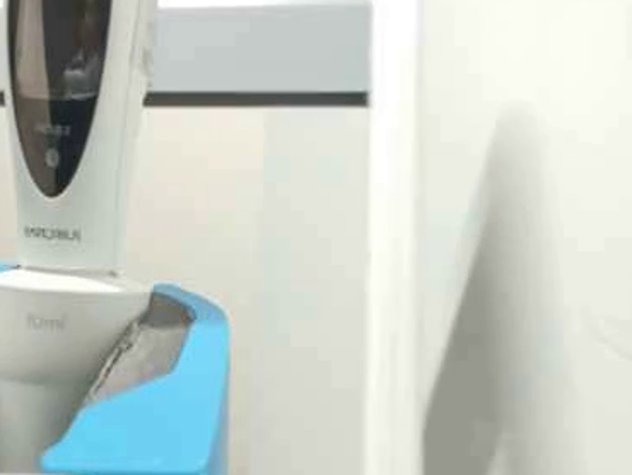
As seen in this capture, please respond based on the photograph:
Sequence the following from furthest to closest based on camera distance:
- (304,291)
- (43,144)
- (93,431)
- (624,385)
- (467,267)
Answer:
1. (304,291)
2. (467,267)
3. (624,385)
4. (43,144)
5. (93,431)

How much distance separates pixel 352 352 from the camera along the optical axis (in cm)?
44.8

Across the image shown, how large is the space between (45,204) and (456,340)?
0.284 meters

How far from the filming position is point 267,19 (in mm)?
311

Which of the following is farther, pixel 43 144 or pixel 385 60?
pixel 385 60

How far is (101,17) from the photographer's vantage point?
112mm

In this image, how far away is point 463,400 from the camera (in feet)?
1.199

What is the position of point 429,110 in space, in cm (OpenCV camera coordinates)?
(6.0, -6.7, 39.3)

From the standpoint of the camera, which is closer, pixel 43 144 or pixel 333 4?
pixel 43 144

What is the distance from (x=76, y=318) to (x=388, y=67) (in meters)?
0.212

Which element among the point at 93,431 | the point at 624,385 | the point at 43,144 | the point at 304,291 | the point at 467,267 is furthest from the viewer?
the point at 304,291

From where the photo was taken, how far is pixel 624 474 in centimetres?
28.8

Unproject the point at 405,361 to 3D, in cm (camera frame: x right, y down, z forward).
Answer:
(3.3, 4.5, 27.2)

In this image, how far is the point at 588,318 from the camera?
0.302 meters

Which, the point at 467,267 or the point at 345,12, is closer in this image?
the point at 345,12

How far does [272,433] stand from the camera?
1.808ft

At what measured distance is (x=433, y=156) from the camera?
389mm

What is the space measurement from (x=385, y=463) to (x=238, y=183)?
80.2 cm

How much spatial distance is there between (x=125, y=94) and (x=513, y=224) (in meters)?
0.253

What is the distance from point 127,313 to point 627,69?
9.43 inches

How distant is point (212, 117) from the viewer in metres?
1.048

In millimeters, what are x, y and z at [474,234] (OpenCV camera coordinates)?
(76, -1, 361)

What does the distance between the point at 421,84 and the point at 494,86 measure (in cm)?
6.7
